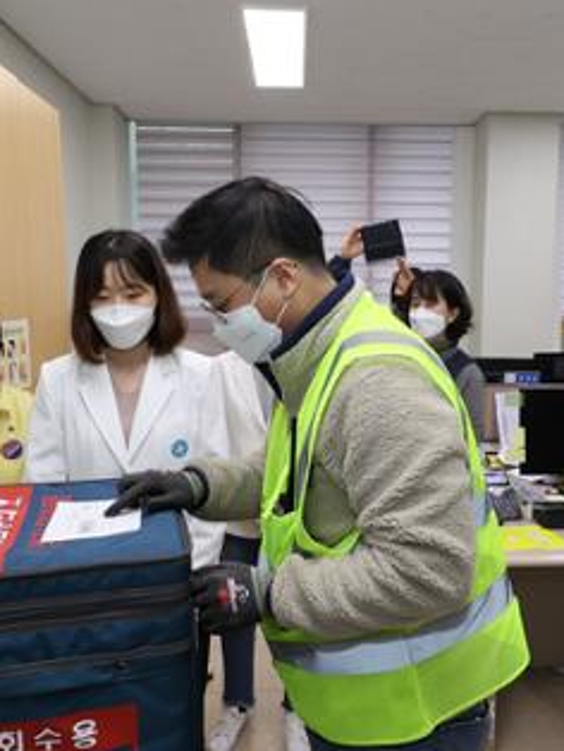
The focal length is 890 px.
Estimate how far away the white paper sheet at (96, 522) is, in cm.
118.2
